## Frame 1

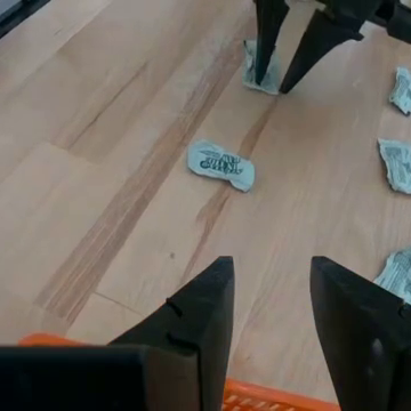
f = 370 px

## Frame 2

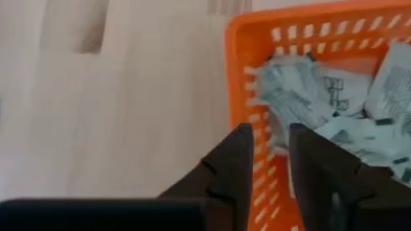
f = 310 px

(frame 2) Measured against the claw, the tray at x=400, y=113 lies right.
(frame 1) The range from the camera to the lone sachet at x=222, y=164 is 0.285 m.
